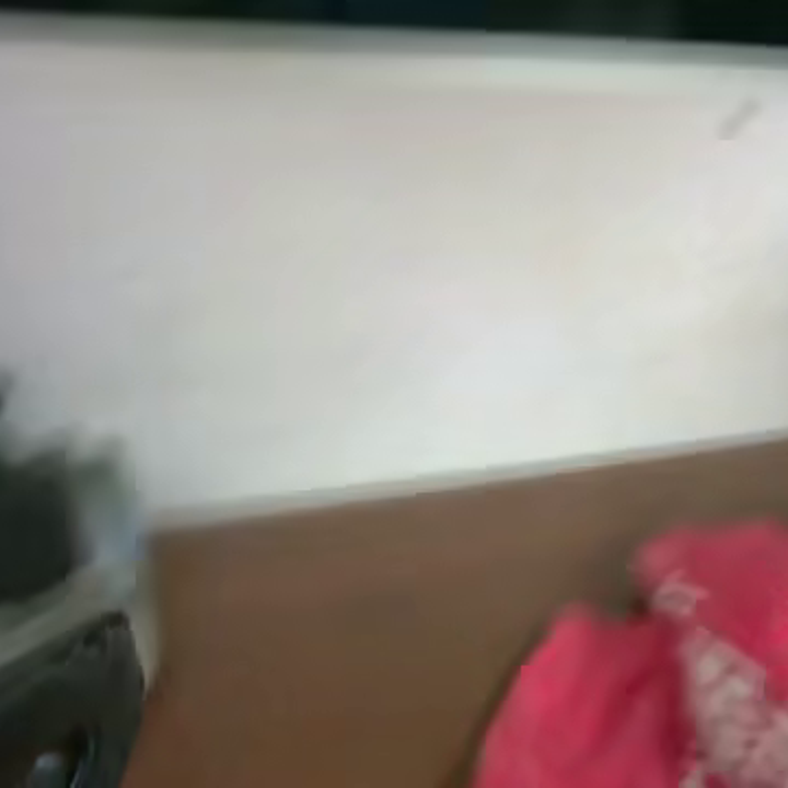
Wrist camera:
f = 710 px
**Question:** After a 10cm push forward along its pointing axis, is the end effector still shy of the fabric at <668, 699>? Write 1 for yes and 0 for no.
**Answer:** 1

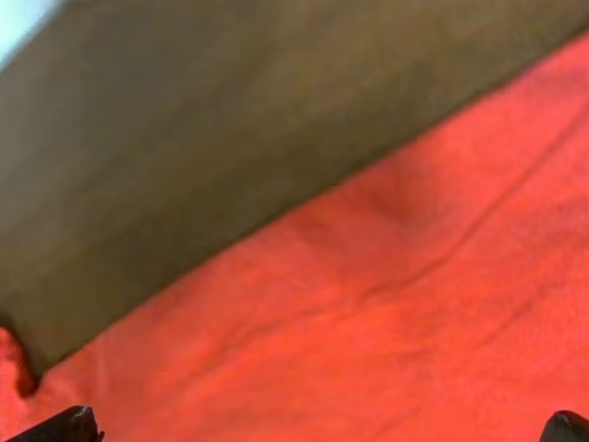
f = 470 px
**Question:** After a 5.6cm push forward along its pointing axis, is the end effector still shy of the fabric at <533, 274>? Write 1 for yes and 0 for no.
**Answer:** 1

